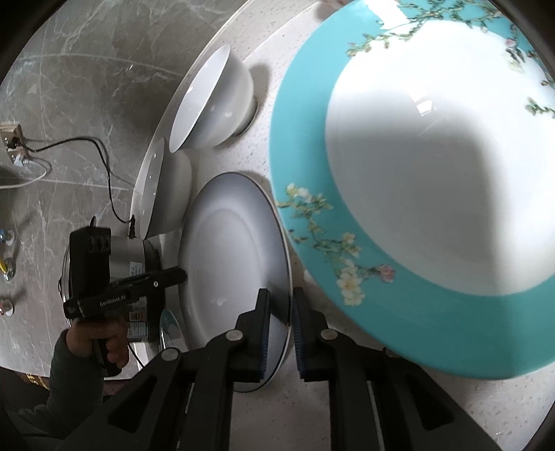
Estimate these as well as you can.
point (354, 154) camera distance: 10.3 cm
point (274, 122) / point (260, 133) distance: 7.5 cm
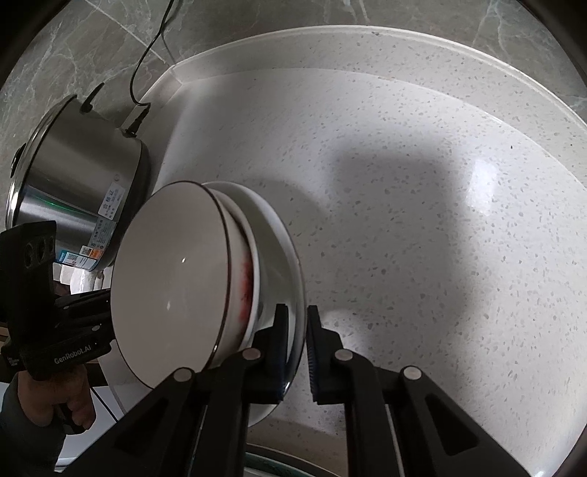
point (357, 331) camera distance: 12.7 cm
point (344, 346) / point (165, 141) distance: 38.2 cm
